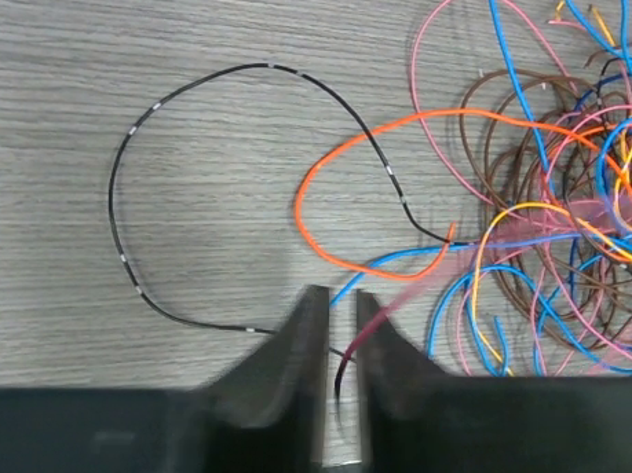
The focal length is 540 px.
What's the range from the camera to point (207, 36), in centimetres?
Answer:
20.6
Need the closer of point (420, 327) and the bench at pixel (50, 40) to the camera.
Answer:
bench at pixel (50, 40)
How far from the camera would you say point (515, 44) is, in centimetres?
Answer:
24.1
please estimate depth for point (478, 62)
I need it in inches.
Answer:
9.3
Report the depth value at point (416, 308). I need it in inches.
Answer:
9.3
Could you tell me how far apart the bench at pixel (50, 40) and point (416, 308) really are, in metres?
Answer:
0.175
